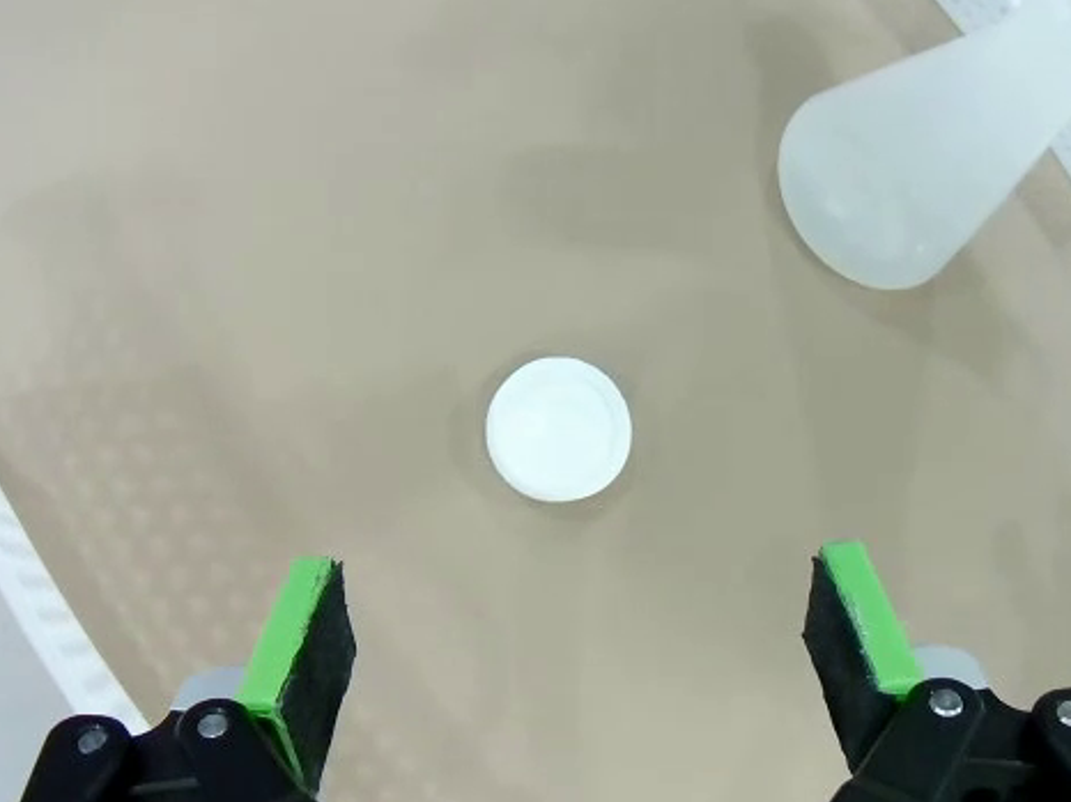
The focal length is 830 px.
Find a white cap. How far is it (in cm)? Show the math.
Location: (561, 430)
Edges: (540, 359), (575, 500)
Apparent span = √((575 − 540)² + (500 − 359)²) = 145 px
Actual span ≈ 5.3 cm
Depth = focal length × actual span ÷ apparent span = 830 × 5.3 ÷ 145 = 30.3 cm
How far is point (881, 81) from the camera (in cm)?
33.3
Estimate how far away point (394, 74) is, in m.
0.33
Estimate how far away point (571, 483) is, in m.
0.30
